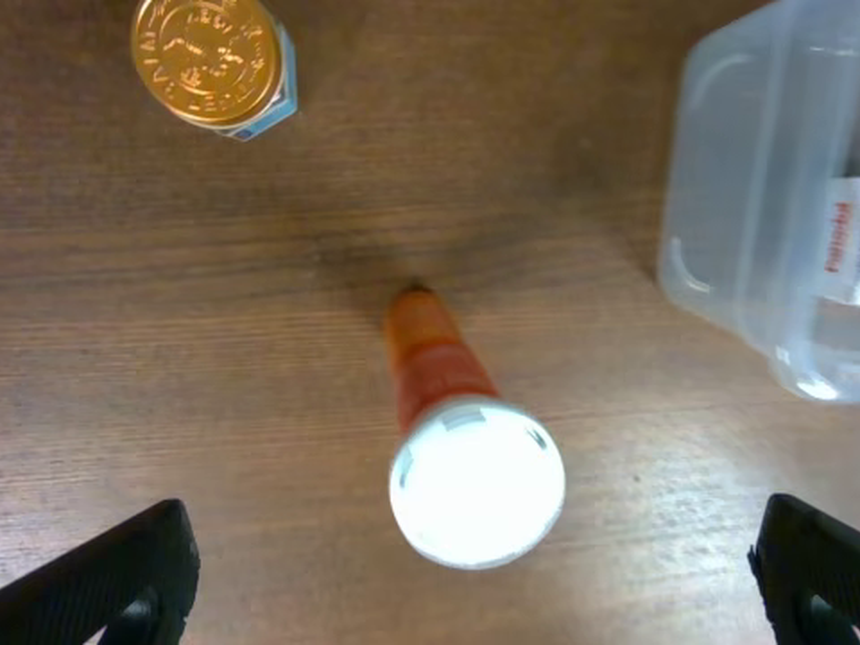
Of the orange tube at (438,369) and the white cap at (477,466), the fingertips are closer to the white cap.
The left/right gap between the gripper fingers and the small gold-lidded jar at (215,61) measures 7.4cm to the left.
The TCP, moving up or down in the tool frame to center on the small gold-lidded jar at (215,61), needs to go 6.7cm up.
Along the gripper's pointing direction, the small gold-lidded jar at (215,61) lies ahead of the fingertips by 10.8cm.
